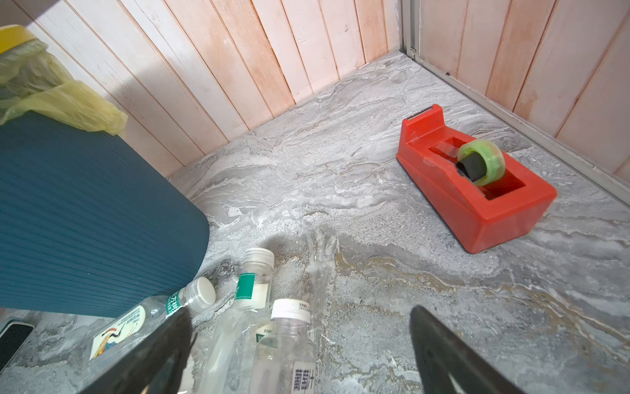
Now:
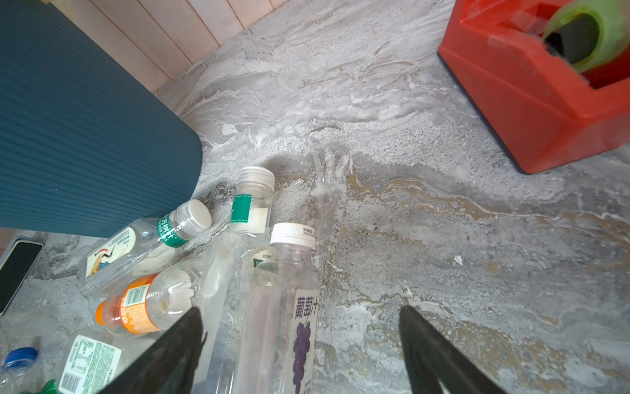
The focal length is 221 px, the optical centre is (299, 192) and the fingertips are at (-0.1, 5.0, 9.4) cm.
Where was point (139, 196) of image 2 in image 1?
[152, 275]
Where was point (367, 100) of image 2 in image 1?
[347, 191]
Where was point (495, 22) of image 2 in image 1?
[427, 147]
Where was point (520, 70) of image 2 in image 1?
[445, 182]
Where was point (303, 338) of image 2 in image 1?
out of view
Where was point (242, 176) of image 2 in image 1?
[246, 257]
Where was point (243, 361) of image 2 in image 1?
out of view
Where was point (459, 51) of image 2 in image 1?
[409, 161]
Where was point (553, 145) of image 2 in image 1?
[478, 235]
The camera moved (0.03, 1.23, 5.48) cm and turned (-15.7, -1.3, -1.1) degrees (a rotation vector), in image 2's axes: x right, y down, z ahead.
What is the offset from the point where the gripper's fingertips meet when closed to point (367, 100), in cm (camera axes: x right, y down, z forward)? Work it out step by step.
In image 1: (347, 191)
Lens distortion: small, but non-square pixels can throw off triangulation
Estimated depth: about 25.9 cm
Right of the camera: about 7.9 cm
Down from the camera: about -10.2 cm
From the fingertips = (right, down, depth) - fingertips = (7.9, -10.2, 25.9) - (-0.1, 5.0, 9.4) = (8.0, -15.2, 16.5) cm
Between the fingers? no
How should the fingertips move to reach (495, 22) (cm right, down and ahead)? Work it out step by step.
In image 1: (427, 147)
Lens distortion: small, but non-square pixels can throw off triangulation
Estimated depth: about 17.1 cm
Right of the camera: about 15.2 cm
Down from the camera: about -12.4 cm
From the fingertips = (right, down, depth) - fingertips = (15.2, -12.4, 17.1) - (-0.1, 5.0, 9.4) = (15.3, -17.4, 7.7) cm
Between the fingers? no
